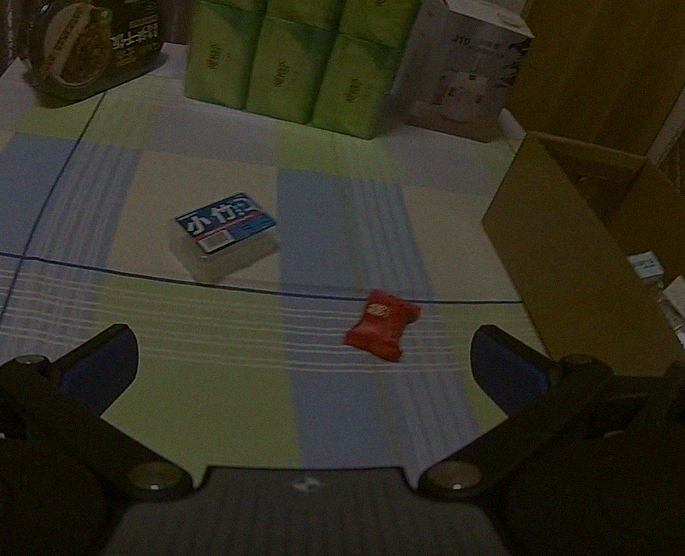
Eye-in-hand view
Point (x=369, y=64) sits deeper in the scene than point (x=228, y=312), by 16.3 centimeters.
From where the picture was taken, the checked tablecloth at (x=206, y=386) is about 34.4 centimeters away.
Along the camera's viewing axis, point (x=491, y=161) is 69.3 centimeters out.
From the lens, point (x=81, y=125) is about 48.7 centimeters away.
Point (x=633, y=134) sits 99.0 centimeters from the camera.
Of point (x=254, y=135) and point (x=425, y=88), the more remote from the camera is point (x=425, y=88).
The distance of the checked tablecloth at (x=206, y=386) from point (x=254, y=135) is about 32.8 centimeters.
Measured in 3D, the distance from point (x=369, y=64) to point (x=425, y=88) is 13.1 centimeters.
